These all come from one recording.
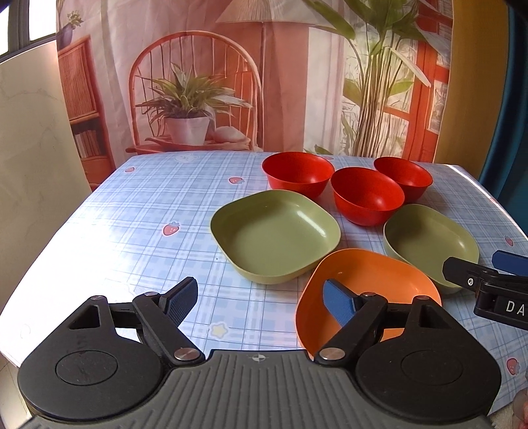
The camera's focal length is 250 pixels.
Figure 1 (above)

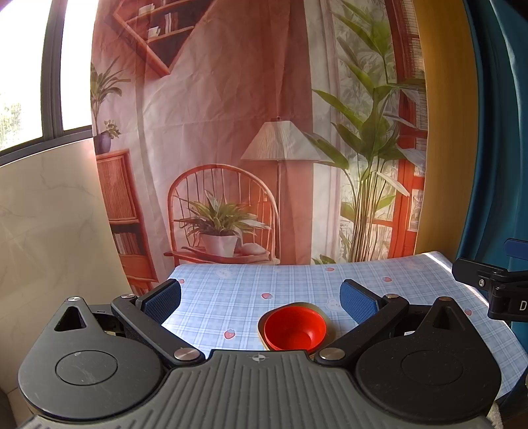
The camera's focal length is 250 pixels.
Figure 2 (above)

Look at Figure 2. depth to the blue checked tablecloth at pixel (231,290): 63.4 centimetres
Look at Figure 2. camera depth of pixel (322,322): 44.3 centimetres
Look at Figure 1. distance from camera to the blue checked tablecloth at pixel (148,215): 38.5 centimetres
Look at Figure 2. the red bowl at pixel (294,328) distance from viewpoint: 47.2 centimetres
